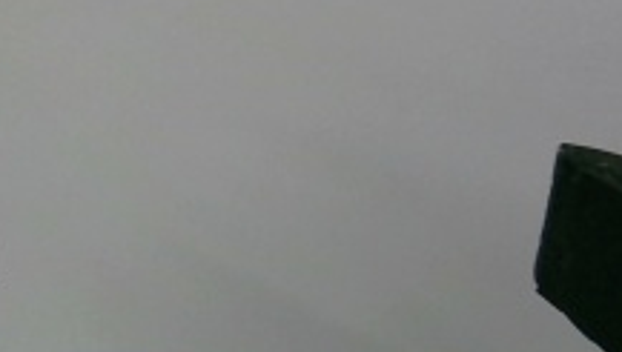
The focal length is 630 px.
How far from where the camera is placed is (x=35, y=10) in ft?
1.00

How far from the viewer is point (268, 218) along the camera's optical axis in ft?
0.74

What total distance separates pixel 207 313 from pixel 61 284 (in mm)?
52

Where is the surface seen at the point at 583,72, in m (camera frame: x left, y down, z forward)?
(-0.113, -0.044, 0.283)

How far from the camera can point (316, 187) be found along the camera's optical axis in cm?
23.7

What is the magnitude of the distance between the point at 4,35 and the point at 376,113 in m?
0.19

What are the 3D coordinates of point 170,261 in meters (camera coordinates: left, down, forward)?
(0.049, 0.030, 0.213)

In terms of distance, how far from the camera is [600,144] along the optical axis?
0.26 metres

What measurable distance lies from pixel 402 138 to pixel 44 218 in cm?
14.2

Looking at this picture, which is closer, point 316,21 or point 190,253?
point 190,253

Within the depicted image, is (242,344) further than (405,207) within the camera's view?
No

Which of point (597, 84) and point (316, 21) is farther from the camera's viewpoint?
point (316, 21)

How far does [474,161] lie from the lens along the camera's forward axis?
0.25 meters

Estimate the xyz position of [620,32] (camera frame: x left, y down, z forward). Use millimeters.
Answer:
(-137, -65, 302)

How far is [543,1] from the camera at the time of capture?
31.6 cm

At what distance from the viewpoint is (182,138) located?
0.821 feet

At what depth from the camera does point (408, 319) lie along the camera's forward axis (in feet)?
0.68

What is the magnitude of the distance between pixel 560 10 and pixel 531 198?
0.12 metres

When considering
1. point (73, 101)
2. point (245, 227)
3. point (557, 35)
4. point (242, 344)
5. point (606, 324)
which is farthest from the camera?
point (557, 35)

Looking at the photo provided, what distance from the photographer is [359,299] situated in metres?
0.21

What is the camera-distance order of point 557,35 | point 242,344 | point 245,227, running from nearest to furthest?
point 242,344 < point 245,227 < point 557,35

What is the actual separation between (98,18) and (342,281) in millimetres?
186

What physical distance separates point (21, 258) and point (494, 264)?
0.530 feet
